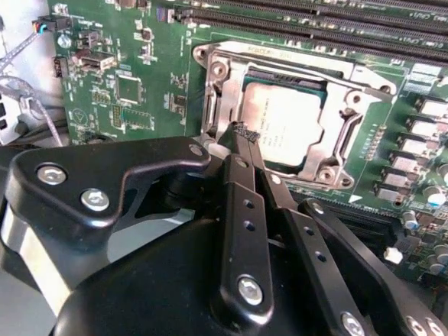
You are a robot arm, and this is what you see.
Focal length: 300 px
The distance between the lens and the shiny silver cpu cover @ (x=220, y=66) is 6.1 inches.
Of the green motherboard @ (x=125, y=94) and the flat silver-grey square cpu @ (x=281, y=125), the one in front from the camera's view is the flat silver-grey square cpu.
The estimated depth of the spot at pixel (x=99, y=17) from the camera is 6.5 inches.
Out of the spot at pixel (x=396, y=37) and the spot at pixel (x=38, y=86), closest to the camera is the spot at pixel (x=396, y=37).
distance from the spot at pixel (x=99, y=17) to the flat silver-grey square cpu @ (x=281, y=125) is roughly 4.6 inches
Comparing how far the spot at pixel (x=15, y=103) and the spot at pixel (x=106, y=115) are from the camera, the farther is the spot at pixel (x=15, y=103).
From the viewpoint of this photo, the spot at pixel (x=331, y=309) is 2.7 inches away.
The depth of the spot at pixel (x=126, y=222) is 3.8 inches.
